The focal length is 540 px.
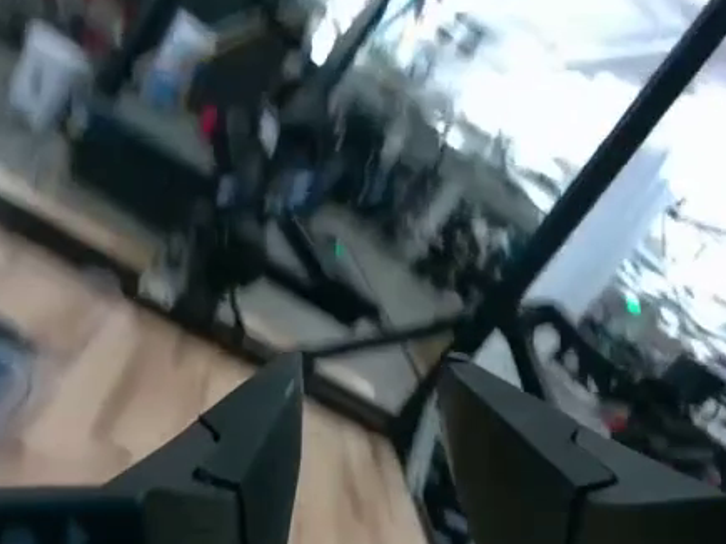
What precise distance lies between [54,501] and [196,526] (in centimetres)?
1.3

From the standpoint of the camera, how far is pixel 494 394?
0.285 ft

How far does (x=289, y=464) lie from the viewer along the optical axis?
0.283ft

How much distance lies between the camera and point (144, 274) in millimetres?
699

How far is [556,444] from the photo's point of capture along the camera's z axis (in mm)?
70

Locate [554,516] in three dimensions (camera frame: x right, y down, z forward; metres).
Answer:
(0.023, 0.029, 0.065)

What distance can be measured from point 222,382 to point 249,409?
58.8cm

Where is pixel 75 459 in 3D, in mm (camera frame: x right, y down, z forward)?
(-226, 147, 403)

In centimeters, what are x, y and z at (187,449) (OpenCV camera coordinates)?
(-2.2, 2.2, 6.5)

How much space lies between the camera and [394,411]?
762 mm

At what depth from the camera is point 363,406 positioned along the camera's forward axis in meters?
0.768

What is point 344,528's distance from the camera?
0.523 meters

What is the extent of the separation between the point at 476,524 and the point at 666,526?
45mm

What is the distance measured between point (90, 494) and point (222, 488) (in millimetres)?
24

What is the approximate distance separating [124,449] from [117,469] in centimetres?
2.6

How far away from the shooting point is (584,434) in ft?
0.241

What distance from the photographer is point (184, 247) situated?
27.65 inches

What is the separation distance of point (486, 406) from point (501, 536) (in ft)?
0.061
